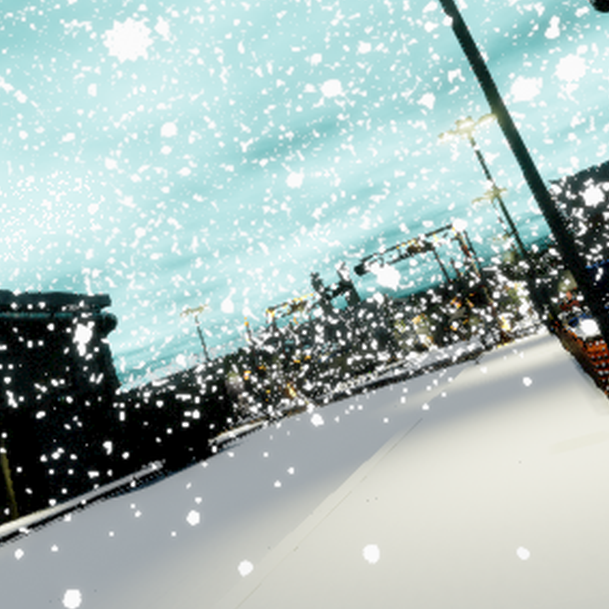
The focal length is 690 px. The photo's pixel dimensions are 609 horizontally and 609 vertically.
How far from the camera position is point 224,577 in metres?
9.79

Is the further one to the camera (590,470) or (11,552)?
(11,552)

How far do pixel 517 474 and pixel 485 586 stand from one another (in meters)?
3.61

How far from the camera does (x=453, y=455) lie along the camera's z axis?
12.0m

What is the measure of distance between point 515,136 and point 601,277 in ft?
134

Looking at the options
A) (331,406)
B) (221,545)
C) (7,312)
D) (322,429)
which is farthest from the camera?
(331,406)

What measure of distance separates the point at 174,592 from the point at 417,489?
3.51 m

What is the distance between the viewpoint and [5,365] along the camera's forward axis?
3422cm

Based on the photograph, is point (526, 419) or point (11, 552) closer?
point (526, 419)

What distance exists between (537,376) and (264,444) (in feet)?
49.9

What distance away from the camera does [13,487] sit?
31.9 m

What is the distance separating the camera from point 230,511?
15630mm

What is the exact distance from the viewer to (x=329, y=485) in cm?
1487

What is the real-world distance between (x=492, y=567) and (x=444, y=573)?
1.33ft

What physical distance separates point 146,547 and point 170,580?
154 inches

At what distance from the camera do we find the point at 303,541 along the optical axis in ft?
30.0

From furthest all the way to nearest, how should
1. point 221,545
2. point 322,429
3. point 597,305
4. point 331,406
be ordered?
point 331,406, point 322,429, point 221,545, point 597,305

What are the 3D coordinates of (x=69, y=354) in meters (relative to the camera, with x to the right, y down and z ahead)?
(-13.90, 2.76, 39.67)

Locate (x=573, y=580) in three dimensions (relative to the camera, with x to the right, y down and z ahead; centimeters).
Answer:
(174, 177, 536)

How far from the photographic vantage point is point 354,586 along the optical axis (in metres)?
6.68

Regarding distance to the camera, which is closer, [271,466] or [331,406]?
[271,466]

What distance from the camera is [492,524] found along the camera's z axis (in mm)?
7303

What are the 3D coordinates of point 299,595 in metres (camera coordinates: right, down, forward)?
(-0.13, 2.56, 6.92)
